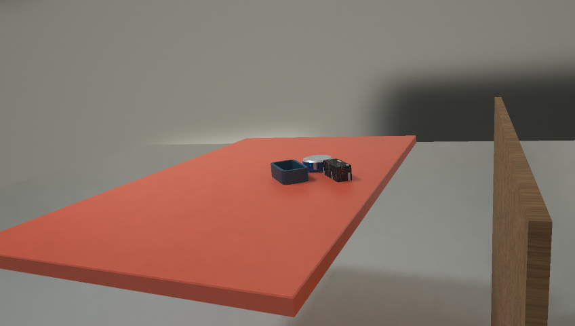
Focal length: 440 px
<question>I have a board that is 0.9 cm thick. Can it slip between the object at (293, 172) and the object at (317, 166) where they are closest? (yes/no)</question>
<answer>yes</answer>
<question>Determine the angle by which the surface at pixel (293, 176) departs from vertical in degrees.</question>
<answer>0</answer>
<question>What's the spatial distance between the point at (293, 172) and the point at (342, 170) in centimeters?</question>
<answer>12.3</answer>
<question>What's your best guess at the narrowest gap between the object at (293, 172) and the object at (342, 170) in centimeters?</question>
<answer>5.4</answer>
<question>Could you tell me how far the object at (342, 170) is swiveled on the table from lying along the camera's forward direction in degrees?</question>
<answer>15</answer>
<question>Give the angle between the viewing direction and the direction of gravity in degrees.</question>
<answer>78</answer>
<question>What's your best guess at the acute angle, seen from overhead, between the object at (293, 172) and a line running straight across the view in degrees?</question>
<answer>72</answer>
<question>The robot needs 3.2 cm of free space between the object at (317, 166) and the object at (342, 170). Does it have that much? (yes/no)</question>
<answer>no</answer>
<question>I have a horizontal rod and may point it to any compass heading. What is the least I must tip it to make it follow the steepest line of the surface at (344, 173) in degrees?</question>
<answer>90</answer>
